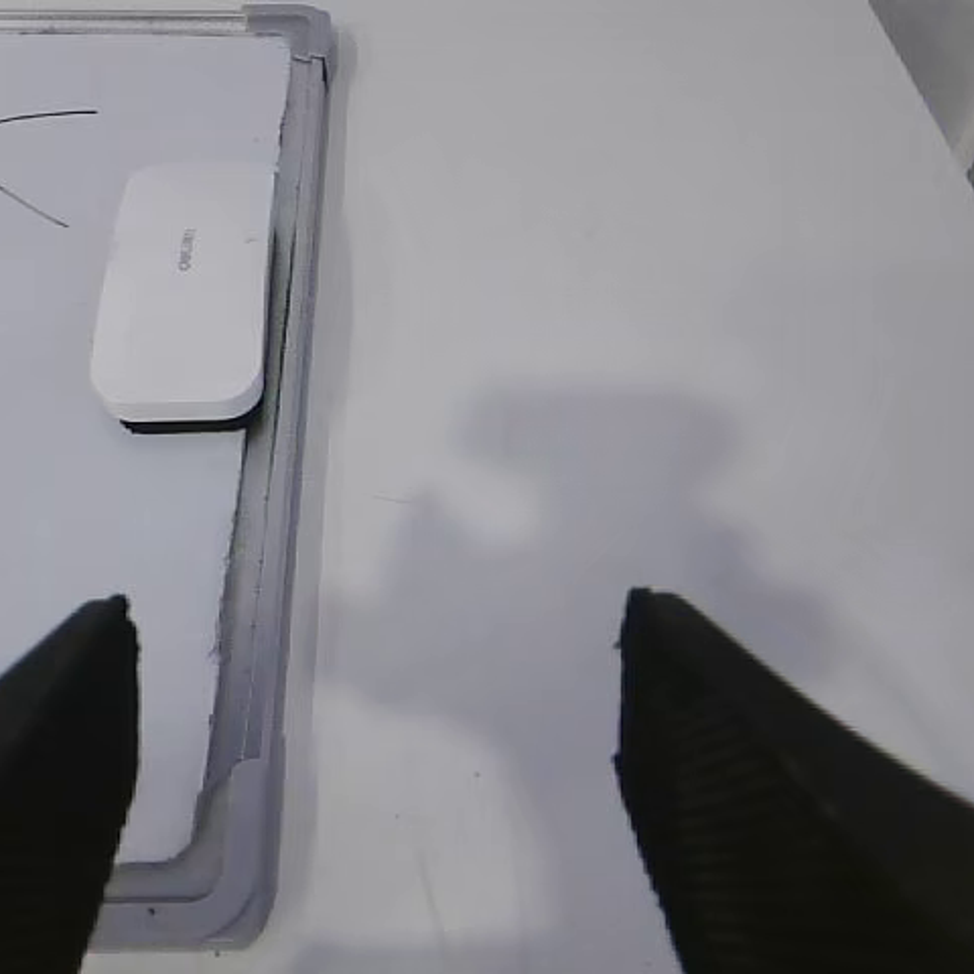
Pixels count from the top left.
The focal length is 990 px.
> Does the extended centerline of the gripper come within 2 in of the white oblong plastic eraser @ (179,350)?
nope
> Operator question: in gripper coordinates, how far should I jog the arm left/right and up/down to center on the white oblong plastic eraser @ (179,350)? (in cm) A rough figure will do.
7 left, then 4 down
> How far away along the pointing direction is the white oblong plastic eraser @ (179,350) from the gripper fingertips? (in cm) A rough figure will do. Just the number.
24
